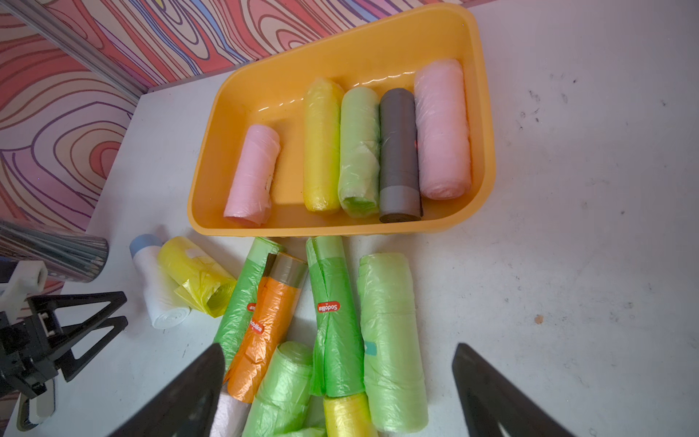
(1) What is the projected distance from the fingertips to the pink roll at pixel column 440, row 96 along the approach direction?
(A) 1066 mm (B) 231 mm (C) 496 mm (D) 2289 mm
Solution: (B) 231 mm
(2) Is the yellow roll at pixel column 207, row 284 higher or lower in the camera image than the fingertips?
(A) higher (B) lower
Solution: (A) higher
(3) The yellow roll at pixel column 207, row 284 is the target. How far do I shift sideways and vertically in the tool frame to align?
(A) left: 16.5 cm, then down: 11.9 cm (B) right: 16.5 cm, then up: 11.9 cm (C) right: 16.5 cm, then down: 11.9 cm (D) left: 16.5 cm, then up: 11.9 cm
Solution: (A) left: 16.5 cm, then down: 11.9 cm
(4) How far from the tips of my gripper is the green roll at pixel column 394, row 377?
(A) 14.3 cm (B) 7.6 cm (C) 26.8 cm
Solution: (A) 14.3 cm
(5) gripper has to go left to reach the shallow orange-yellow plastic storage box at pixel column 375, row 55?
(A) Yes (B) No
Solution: (B) No
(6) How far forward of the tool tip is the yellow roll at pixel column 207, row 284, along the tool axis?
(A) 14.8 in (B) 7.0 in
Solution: (B) 7.0 in
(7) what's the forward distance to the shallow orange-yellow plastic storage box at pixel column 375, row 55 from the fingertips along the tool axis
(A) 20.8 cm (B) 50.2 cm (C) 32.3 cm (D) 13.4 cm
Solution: (C) 32.3 cm
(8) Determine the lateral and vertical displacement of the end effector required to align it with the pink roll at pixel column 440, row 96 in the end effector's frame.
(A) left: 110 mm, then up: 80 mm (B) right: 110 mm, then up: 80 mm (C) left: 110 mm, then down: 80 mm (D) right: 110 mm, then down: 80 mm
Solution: (B) right: 110 mm, then up: 80 mm
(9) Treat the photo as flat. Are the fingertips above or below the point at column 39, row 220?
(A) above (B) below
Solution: (B) below
